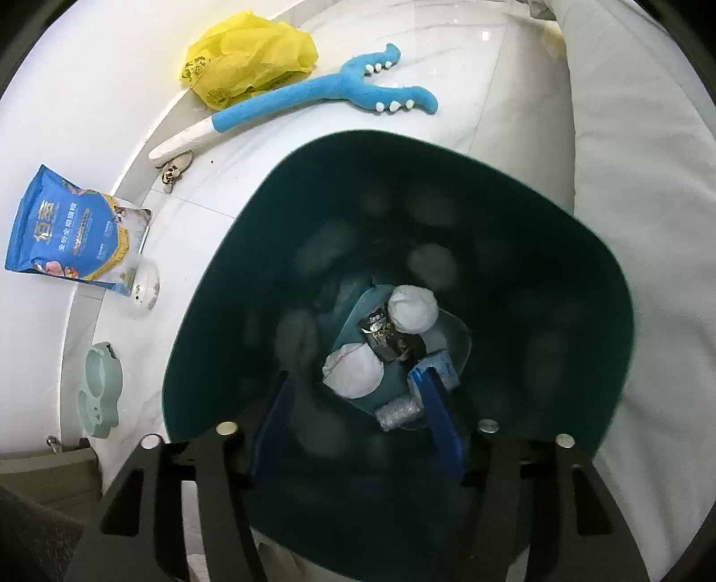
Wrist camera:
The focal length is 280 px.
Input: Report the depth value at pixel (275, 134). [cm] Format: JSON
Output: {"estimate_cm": 48.4}
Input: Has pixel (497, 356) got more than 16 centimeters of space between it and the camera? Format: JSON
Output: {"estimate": true}
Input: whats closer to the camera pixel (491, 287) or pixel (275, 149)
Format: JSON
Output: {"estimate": "pixel (491, 287)"}
